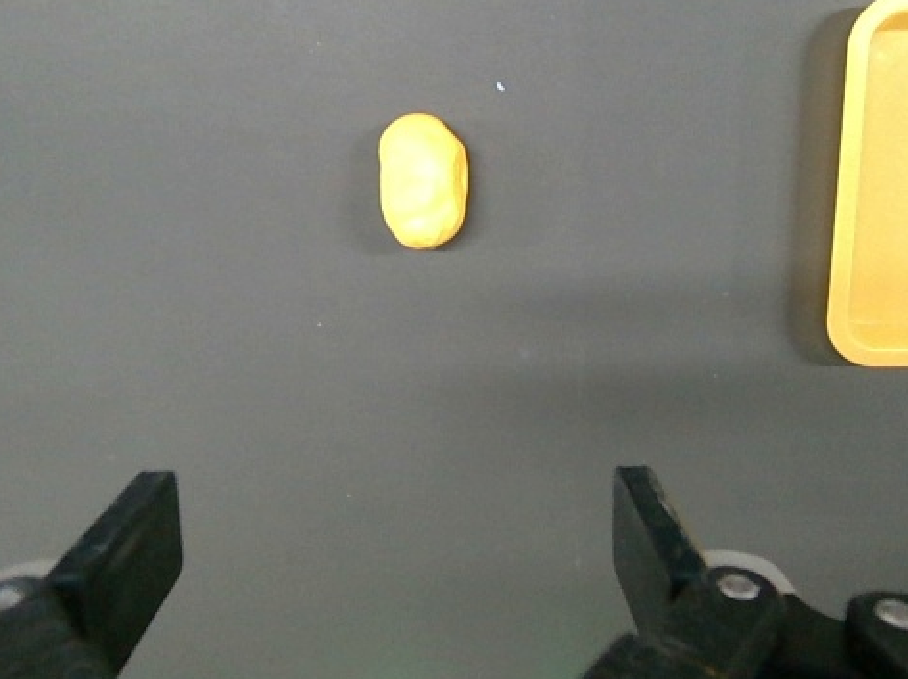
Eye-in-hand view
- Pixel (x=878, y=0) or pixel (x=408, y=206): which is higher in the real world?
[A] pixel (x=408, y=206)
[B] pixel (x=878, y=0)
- [A]
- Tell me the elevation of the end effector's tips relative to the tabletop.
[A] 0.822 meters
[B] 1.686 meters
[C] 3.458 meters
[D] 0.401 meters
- [D]
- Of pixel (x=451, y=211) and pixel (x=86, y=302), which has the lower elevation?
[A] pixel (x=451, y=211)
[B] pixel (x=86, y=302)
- [B]
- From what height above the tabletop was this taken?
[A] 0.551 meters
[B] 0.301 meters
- [A]
